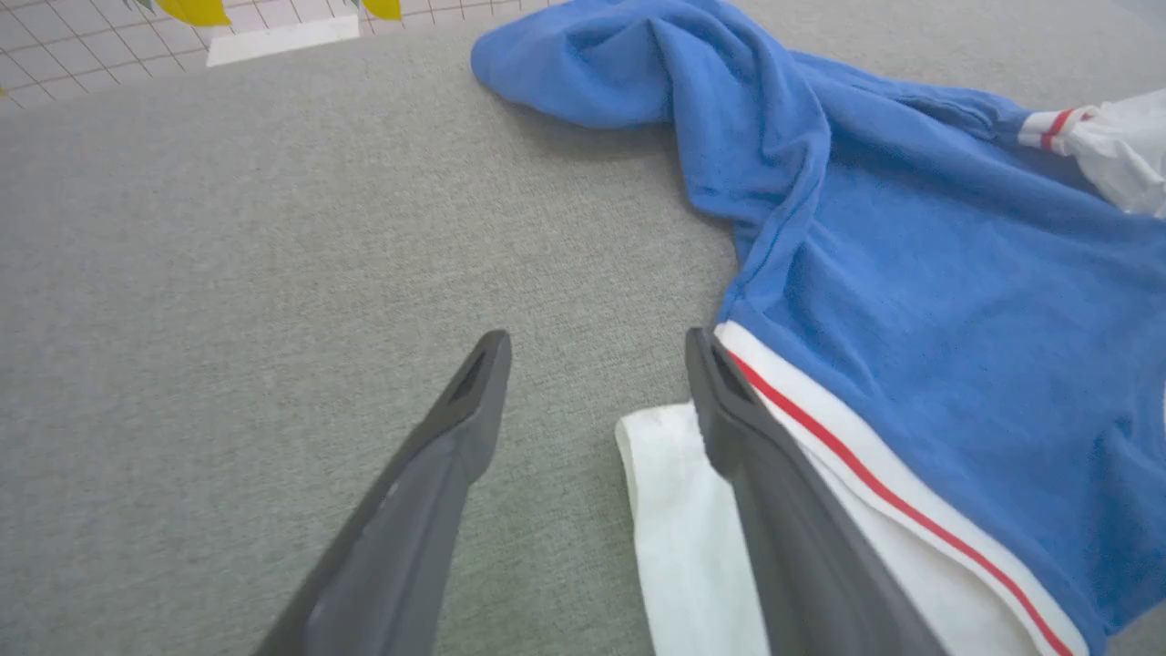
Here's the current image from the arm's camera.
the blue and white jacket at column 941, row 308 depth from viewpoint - 176 millimeters
